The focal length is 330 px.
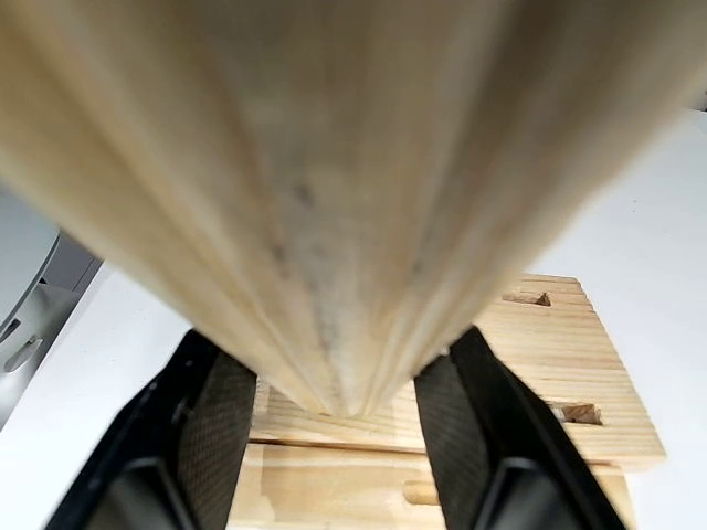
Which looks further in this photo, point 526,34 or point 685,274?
point 685,274

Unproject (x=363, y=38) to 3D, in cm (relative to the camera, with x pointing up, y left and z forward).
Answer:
(2.5, -0.2, 3.4)

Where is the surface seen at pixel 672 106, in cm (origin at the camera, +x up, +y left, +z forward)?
(2.6, -4.7, 4.8)

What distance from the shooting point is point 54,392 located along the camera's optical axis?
202mm

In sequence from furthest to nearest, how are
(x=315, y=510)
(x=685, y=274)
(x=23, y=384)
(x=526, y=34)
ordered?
(x=685, y=274) > (x=23, y=384) > (x=315, y=510) > (x=526, y=34)

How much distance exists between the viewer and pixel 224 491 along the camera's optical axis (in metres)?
0.07

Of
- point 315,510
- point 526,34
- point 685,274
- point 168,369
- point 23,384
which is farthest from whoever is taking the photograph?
point 685,274

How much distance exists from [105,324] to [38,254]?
5.8 centimetres

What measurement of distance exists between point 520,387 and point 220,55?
0.07 m

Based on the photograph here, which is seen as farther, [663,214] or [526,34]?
[663,214]

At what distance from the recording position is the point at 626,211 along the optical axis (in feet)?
1.06

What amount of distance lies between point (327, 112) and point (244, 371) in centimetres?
6.2

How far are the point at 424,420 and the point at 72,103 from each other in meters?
0.09

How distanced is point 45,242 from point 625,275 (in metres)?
0.43

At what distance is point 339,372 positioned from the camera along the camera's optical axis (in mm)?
73

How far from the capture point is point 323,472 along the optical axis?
14.1 cm

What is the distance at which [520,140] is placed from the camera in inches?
1.67

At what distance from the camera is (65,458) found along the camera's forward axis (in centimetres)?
18.1

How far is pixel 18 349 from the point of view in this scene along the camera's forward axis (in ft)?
0.68

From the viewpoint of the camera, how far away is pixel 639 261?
285 millimetres

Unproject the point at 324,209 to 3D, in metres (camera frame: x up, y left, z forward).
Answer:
(0.010, 0.003, 0.045)

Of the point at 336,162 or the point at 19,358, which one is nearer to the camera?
the point at 336,162
